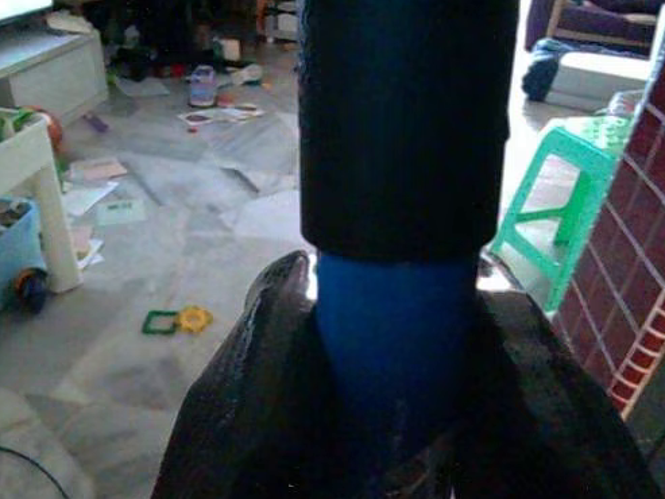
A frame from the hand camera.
The straight-line distance between the surface at (451, 308) and the surface at (350, 341) is 12 mm.
Comparing the surface at (61, 409) with the surface at (345, 345), the object at greater depth is the surface at (61, 409).
In camera coordinates, the surface at (502, 126) has a depth of 62 mm.
Seen from the camera, the surface at (451, 308) lies at a depth of 63 mm.
Of the surface at (596, 139) and the surface at (350, 341), the one with the larger depth is the surface at (596, 139).
The picture puts the surface at (440, 491) at a depth of 77 mm.
The estimated distance from the surface at (502, 126) to the surface at (440, 491) is 51 mm.
